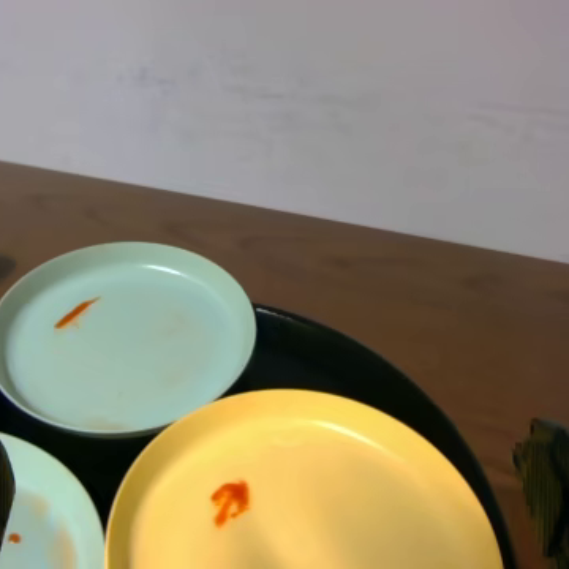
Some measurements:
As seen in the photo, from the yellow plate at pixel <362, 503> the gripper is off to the left.
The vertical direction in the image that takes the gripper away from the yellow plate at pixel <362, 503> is up.
